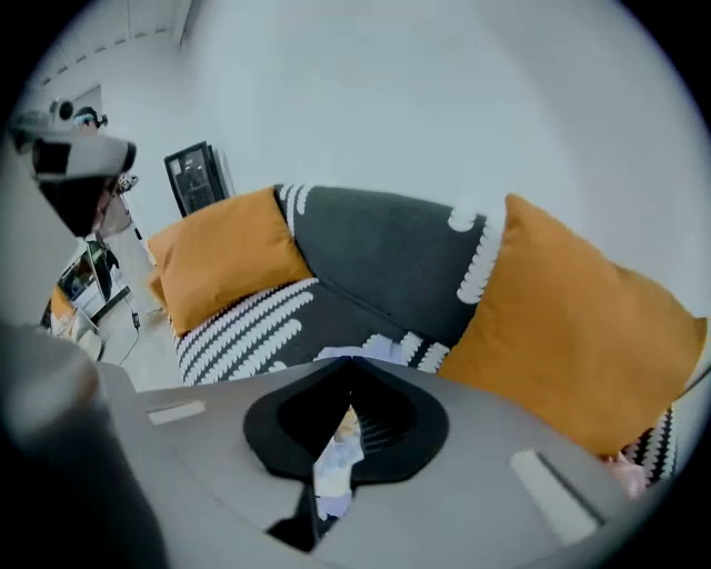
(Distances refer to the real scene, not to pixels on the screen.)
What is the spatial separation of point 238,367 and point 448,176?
62.8cm

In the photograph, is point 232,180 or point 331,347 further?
point 232,180

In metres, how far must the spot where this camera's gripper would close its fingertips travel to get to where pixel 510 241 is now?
0.23

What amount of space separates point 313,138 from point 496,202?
526 millimetres

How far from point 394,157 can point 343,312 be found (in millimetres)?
419

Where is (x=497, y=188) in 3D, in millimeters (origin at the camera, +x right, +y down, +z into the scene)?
(262, -172, 233)

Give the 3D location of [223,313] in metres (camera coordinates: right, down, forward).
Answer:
(-0.427, 0.106, 0.456)

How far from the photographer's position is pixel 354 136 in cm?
35.1

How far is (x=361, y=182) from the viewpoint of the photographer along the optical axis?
41.4 cm

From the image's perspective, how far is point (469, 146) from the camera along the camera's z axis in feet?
0.74

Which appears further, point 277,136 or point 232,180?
point 232,180

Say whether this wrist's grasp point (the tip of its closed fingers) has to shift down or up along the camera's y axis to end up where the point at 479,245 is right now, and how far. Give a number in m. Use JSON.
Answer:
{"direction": "up", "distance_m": 0.116}

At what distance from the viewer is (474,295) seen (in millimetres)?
277

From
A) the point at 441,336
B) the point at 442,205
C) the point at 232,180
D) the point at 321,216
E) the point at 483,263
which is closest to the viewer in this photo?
the point at 483,263

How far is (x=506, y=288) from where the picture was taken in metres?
0.17

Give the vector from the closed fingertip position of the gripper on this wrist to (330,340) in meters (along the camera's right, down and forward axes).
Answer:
(-0.056, 0.094, 0.291)

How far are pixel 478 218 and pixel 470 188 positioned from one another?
0.07m

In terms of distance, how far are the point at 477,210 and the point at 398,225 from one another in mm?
164

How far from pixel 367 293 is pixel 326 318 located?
0.437 feet

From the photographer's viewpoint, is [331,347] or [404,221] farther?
[331,347]

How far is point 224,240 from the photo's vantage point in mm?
432

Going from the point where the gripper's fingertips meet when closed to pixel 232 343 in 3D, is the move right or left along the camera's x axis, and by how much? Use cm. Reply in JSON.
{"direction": "left", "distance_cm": 32.2}

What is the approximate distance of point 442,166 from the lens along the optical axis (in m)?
0.28

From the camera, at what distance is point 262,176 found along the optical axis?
692mm

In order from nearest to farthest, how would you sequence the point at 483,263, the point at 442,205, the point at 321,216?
the point at 483,263 → the point at 442,205 → the point at 321,216

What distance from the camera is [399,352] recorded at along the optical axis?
371 mm

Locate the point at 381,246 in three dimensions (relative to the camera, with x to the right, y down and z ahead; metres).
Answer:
(0.058, -0.080, 0.376)
